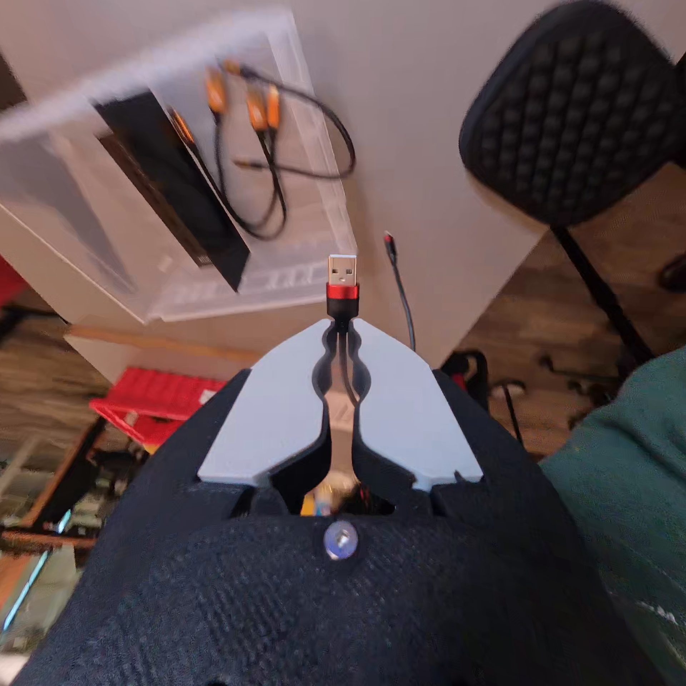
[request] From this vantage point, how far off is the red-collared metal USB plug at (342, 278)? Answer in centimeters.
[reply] 12.8
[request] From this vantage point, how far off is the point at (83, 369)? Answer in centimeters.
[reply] 247.7
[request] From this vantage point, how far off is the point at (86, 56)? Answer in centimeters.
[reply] 25.3
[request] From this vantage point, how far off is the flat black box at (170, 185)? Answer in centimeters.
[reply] 27.5
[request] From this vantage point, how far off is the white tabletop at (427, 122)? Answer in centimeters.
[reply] 26.7
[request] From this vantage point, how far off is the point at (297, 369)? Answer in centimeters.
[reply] 9.4
